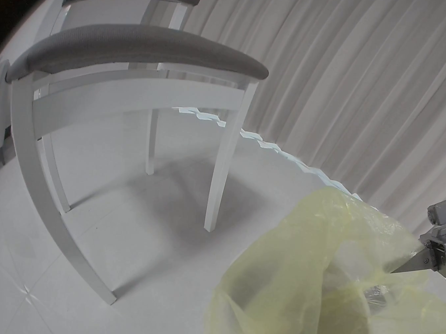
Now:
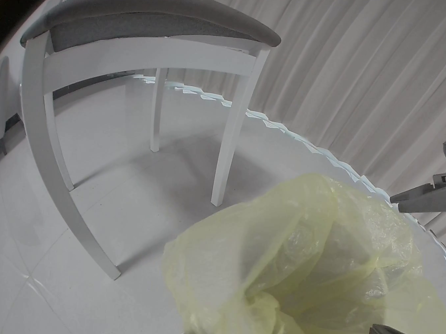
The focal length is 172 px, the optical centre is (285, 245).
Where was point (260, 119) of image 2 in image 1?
[255, 140]
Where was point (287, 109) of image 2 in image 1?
[280, 130]
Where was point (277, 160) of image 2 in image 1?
[269, 182]
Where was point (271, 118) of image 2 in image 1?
[265, 138]
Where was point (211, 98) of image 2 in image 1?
[207, 118]
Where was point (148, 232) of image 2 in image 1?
[143, 258]
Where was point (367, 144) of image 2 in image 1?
[358, 163]
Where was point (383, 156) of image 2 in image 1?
[374, 174]
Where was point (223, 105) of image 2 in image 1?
[218, 125]
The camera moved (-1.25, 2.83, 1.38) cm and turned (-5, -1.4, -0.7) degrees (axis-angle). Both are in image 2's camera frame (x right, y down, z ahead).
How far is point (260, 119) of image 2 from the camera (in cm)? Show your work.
Same point in image 1: (255, 140)
Lens distortion: too large to triangulate
Depth by eye ≈ 112.9 cm
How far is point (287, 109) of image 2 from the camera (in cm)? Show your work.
Same point in image 1: (280, 130)
Lens distortion: too large to triangulate
Depth by eye ≈ 106.2 cm
